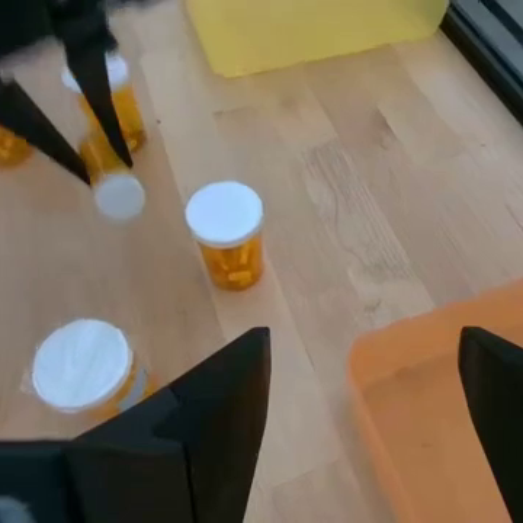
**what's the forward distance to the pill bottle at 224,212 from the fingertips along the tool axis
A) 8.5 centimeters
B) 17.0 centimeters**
B

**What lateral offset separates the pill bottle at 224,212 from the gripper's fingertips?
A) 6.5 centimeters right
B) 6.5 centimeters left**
B

